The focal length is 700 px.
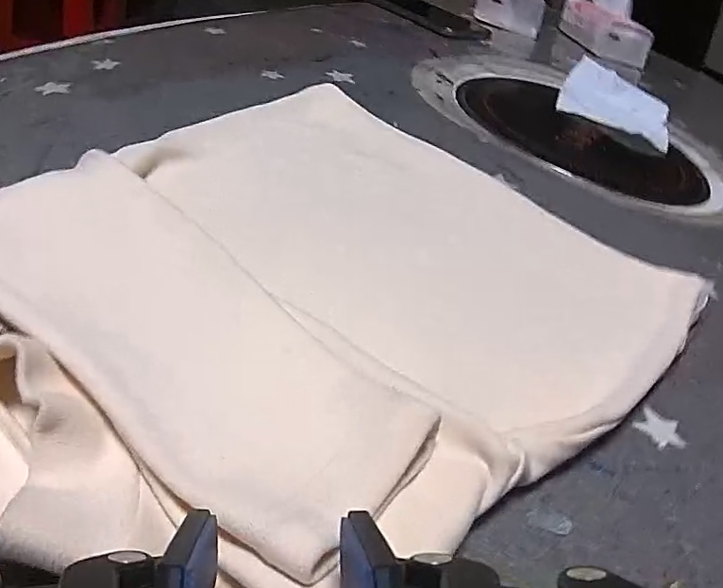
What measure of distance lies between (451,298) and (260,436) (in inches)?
5.16

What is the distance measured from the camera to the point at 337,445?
8.18 inches

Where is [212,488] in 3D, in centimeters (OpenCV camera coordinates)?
(-4.1, 5.4, 18.6)

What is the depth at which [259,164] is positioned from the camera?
1.229ft

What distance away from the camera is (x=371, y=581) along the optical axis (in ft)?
0.34

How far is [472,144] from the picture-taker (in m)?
0.49

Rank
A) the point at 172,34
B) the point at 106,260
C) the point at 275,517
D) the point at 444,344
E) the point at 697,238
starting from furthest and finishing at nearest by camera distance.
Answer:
the point at 172,34 > the point at 697,238 > the point at 444,344 > the point at 106,260 > the point at 275,517

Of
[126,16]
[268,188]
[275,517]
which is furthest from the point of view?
[126,16]

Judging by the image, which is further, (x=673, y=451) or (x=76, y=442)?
(x=673, y=451)

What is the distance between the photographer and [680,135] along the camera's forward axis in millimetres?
670

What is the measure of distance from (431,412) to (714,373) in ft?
0.63

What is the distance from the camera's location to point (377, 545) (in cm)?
11.7

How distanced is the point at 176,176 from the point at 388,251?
11.6 cm

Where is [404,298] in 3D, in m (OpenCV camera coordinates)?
(0.018, 0.002, 0.303)

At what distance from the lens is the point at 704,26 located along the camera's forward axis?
13.760 ft

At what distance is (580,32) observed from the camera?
0.89 m

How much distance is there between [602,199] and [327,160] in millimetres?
199

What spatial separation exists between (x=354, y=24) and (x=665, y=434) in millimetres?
573

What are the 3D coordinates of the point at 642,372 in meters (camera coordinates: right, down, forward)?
(0.126, 0.032, 0.294)

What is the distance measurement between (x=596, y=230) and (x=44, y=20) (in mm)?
1946

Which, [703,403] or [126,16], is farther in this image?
[126,16]

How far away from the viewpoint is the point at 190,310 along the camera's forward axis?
0.24 meters
